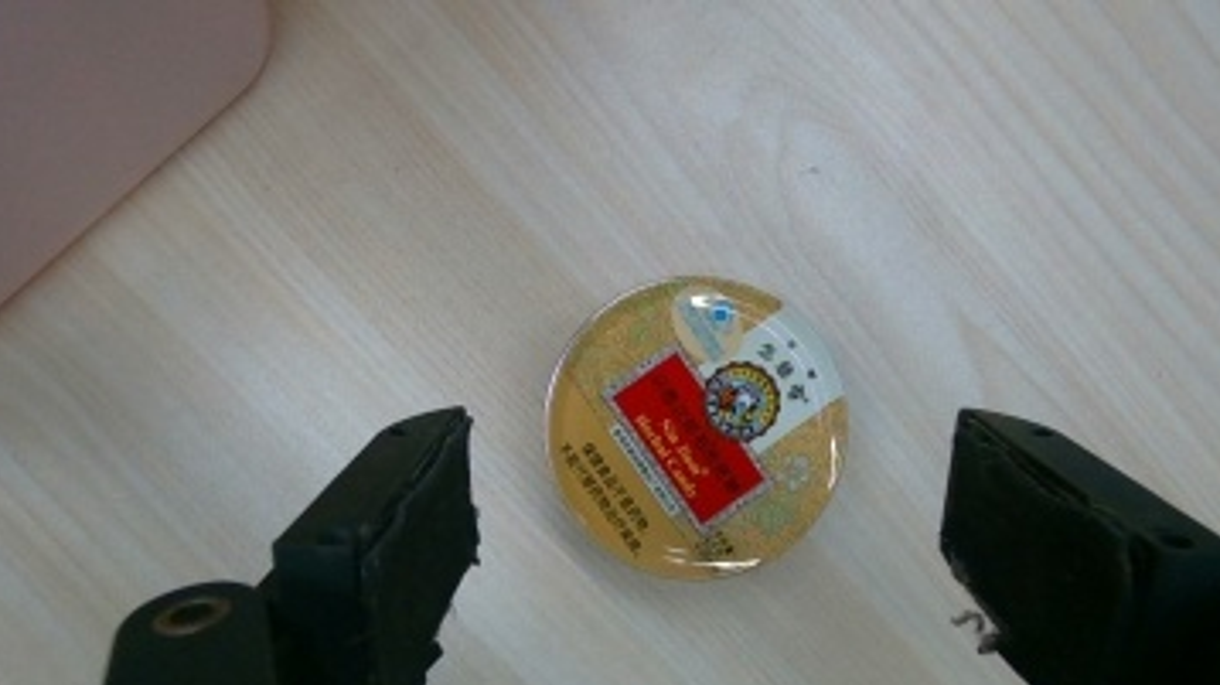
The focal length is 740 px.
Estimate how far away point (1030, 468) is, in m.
0.08
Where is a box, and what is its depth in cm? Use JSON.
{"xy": [59, 117], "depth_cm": 14.8}
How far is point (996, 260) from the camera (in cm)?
19.9
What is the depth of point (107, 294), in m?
0.18
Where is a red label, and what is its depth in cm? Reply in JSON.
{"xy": [696, 424], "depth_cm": 16.9}
